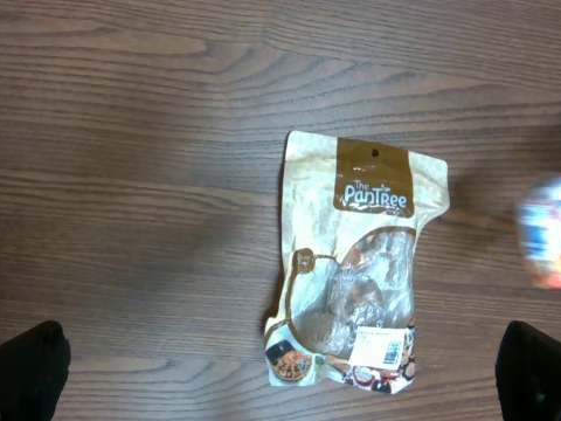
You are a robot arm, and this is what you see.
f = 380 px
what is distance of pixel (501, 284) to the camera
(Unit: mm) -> 392 mm
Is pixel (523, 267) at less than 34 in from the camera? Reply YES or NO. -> YES
